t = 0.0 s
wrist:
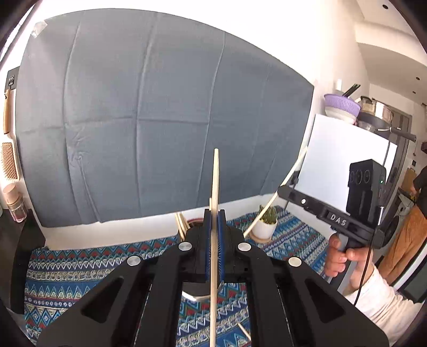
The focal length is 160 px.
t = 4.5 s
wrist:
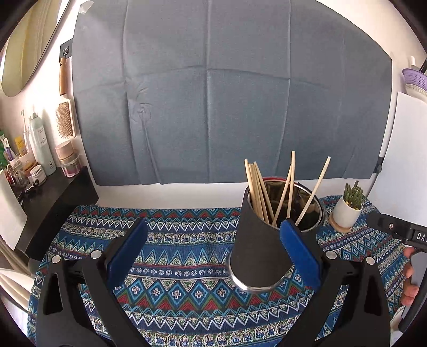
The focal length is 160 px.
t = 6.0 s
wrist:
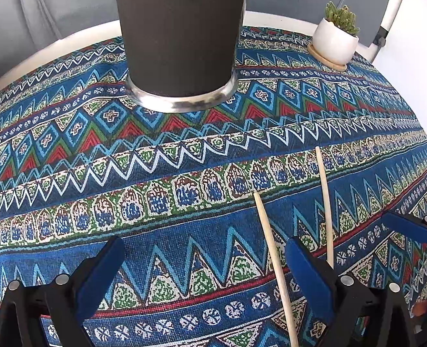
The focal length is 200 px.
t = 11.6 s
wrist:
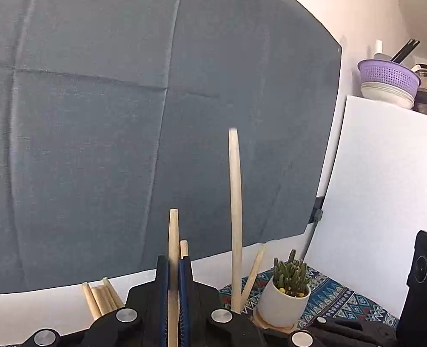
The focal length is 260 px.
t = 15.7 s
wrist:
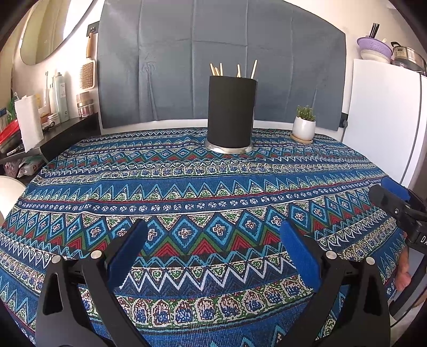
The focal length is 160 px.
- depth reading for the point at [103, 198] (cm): 20.1
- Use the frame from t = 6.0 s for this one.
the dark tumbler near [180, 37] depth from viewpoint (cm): 11.2
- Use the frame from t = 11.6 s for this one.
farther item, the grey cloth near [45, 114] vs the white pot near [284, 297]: white pot
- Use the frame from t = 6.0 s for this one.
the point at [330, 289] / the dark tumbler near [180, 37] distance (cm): 16.5
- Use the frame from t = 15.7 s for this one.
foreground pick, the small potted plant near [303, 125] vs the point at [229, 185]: point at [229, 185]
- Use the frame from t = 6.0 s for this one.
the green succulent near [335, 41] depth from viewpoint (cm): 22.1
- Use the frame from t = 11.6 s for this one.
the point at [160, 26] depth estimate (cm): 32.0
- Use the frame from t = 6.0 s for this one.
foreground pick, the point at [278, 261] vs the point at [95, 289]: point at [95, 289]
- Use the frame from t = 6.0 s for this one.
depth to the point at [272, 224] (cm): 12.6
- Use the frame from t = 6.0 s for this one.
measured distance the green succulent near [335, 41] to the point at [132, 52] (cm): 29.9
